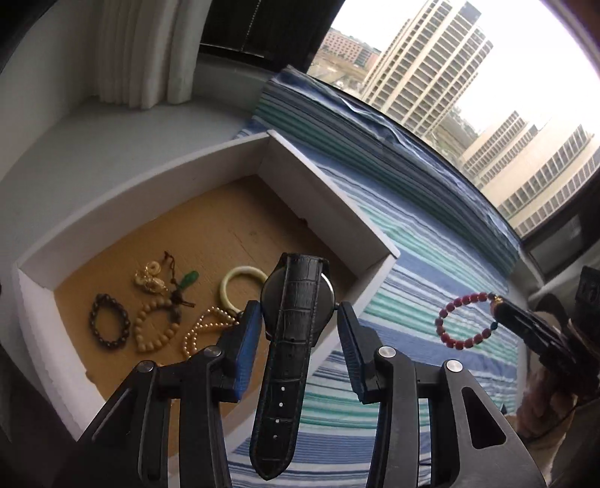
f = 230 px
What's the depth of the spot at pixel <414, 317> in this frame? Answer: 0.414 m
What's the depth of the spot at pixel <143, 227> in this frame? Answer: 0.299 m
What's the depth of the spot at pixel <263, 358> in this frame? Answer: 0.279 m
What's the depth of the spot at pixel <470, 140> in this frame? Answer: 0.592 m
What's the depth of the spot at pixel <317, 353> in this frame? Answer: 0.215 m
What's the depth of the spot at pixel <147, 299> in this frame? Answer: 0.256 m
